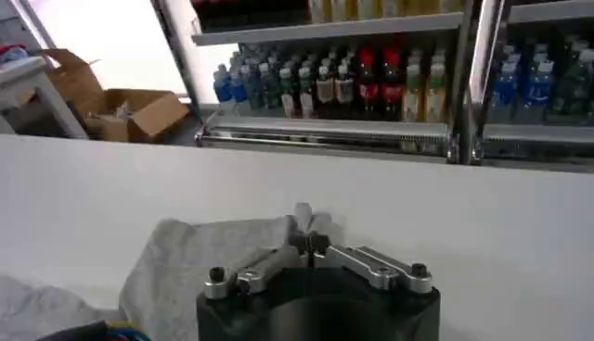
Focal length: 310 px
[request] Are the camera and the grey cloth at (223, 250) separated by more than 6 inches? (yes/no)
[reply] Yes
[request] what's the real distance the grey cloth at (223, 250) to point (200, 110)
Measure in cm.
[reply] Approx. 109.5 centimetres
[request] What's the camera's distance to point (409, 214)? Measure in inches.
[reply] Approx. 8.9 inches
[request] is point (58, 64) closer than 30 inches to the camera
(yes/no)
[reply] No
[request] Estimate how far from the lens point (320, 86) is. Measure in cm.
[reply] Approx. 105.3 centimetres
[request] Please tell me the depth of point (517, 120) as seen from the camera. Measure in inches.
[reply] Approx. 35.5 inches
